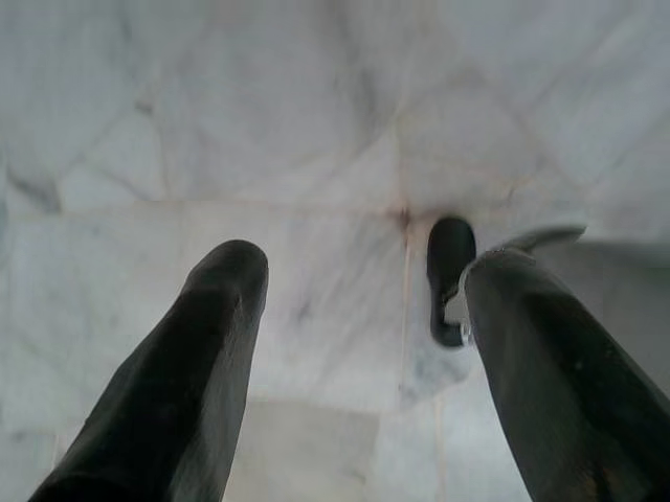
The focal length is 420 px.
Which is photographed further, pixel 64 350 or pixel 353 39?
pixel 64 350

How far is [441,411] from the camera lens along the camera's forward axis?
63.8 centimetres

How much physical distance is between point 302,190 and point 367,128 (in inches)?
5.28

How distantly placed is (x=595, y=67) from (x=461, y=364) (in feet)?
1.492

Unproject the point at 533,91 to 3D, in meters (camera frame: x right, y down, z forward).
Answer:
(0.275, -0.223, 0.593)

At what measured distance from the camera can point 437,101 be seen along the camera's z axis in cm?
61.0

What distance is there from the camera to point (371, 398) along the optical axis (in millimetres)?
653

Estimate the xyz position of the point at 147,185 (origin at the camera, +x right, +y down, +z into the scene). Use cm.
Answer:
(-29.6, -10.2, 66.5)

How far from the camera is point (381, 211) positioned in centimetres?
63.4

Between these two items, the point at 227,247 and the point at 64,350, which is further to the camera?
the point at 64,350

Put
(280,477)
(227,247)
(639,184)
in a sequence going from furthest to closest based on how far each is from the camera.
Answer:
(280,477) > (639,184) > (227,247)

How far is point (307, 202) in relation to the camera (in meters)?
0.646

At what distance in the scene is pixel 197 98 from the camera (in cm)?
64.9

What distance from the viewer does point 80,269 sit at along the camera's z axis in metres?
0.690

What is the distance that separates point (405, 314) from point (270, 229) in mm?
242

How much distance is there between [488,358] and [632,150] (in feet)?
2.088

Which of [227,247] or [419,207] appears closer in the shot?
[227,247]

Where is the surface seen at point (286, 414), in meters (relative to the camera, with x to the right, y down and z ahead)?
(-0.079, 0.260, 0.675)

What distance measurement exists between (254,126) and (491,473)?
63.0cm

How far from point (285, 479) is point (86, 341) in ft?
1.319

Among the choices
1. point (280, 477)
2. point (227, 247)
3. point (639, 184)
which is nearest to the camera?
point (227, 247)

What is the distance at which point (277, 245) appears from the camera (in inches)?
25.94

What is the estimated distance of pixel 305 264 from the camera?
25.79 inches
